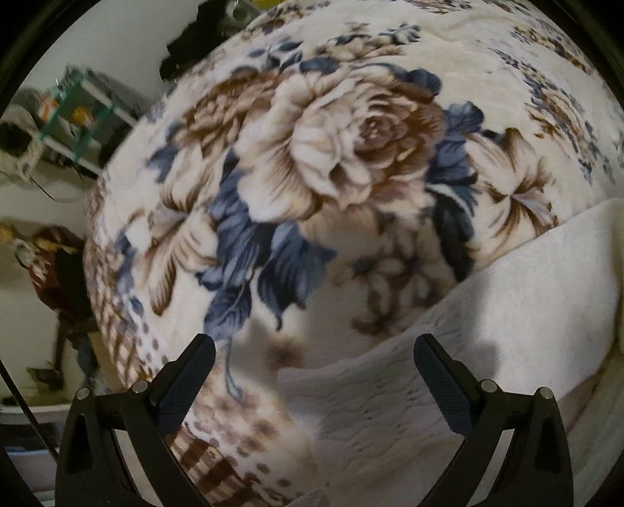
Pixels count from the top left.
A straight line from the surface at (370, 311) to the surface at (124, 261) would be 22.3 cm long.
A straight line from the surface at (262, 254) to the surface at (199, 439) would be 14.8 cm long.
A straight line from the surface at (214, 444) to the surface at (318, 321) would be 12.2 cm long.
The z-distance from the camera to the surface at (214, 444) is 12.1 cm.
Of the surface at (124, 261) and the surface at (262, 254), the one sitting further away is the surface at (124, 261).
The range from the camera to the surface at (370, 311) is 12.8 cm.
